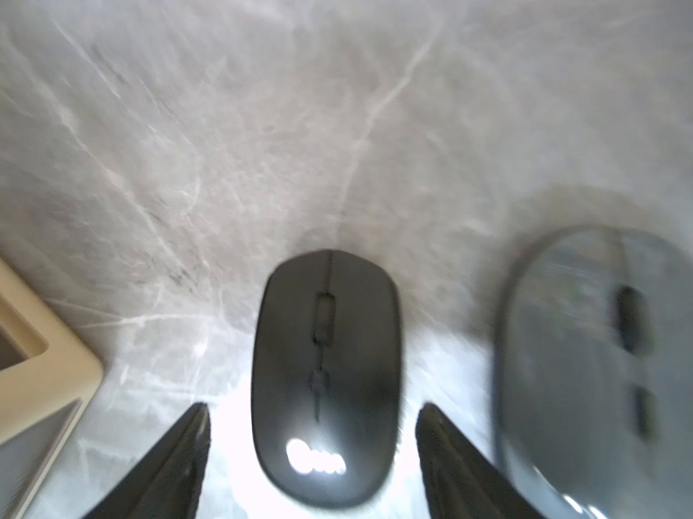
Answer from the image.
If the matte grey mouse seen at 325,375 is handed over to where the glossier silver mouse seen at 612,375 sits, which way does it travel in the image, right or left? right
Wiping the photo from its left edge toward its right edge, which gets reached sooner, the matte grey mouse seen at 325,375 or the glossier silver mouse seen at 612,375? the matte grey mouse
